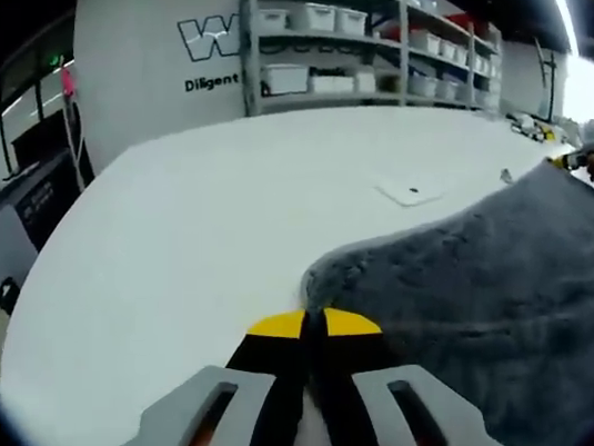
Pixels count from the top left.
Is the surface at (x=178, y=355) nearer to the camera than the small flat marker at pixel (x=414, y=187), or the other way round?
A: the small flat marker at pixel (x=414, y=187)
B: the surface at (x=178, y=355)
B
does the white table at pixel (x=205, y=219) exceed 20 in in distance from the camera
A: No
B: Yes
A
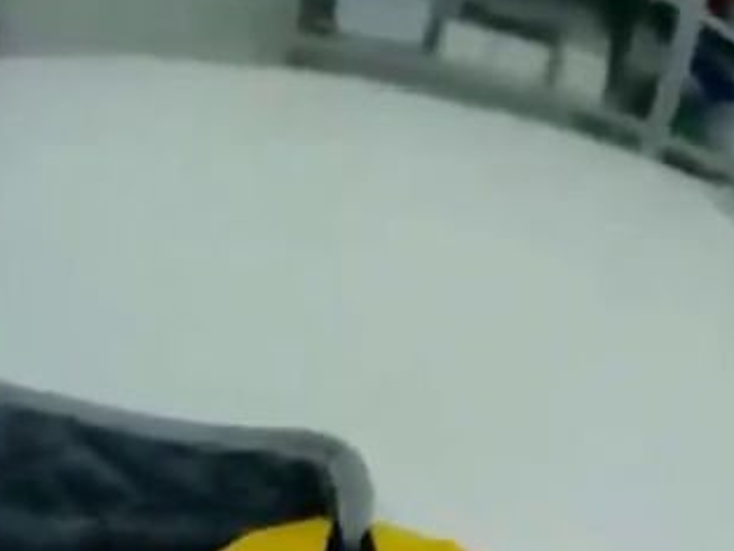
Is the surface at (x=207, y=317) nearer to the camera than the surface at (x=601, y=99), or the other way round?
A: the surface at (x=207, y=317)
B: the surface at (x=601, y=99)
A
does the surface at (x=348, y=270) exceed 20 in in distance from the camera
A: No
B: Yes
A
